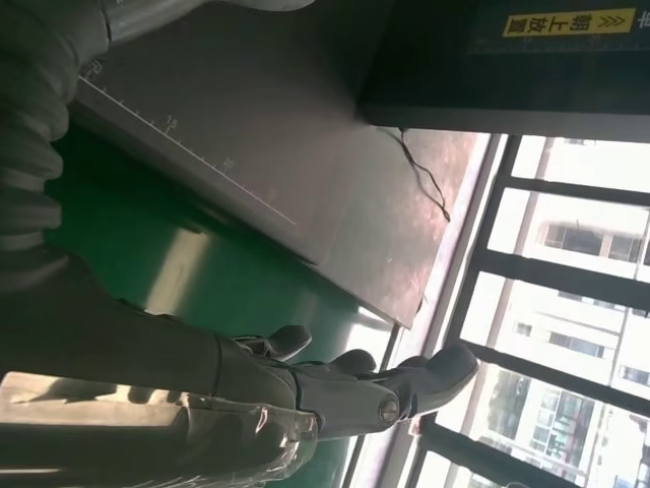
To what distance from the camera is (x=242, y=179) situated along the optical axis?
306 mm

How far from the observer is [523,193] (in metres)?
2.831

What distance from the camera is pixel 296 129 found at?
339mm

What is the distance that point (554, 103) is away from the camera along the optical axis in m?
0.293

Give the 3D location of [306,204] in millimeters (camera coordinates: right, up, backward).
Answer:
(-15, 33, -371)

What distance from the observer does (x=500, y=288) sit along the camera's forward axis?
109.00 inches

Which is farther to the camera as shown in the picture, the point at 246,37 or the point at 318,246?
the point at 318,246

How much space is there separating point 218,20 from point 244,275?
8.02 inches

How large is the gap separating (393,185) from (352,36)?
20.0 cm

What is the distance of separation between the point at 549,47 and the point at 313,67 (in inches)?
6.94

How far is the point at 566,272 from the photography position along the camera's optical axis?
2549mm

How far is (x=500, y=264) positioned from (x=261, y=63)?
8.848 feet

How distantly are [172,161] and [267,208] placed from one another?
0.289 ft

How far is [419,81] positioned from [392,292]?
308mm

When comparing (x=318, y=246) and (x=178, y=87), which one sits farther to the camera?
(x=318, y=246)

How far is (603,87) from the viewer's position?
0.278 metres

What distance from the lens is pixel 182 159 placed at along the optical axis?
26.6 centimetres

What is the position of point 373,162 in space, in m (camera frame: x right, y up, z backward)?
(0.054, 0.090, -0.479)

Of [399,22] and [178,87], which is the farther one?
[399,22]

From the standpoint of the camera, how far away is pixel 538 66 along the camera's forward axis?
1.009ft

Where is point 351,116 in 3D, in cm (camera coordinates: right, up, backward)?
(2.5, 11.4, -39.2)
